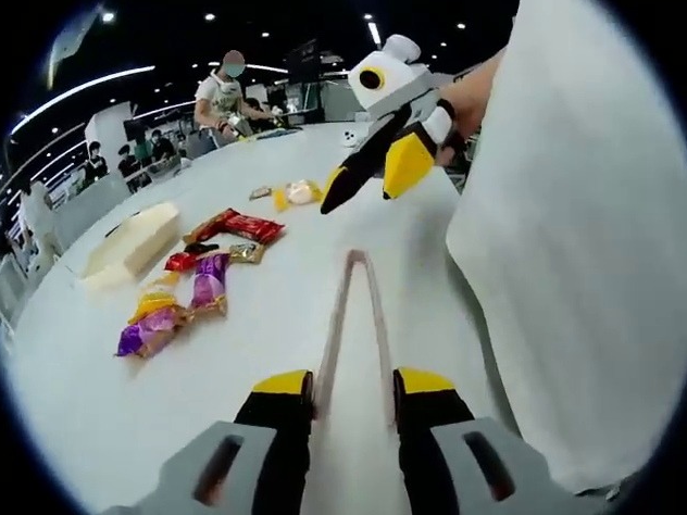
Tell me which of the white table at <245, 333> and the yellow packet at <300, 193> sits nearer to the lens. The white table.
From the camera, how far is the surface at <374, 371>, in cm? 12.2 cm.
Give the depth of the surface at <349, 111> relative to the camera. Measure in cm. 455.4 cm.
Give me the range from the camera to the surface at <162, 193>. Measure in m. 0.522 m.
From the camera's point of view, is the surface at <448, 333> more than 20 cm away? No.
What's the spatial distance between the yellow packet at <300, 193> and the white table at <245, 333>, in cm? 21.5 cm.
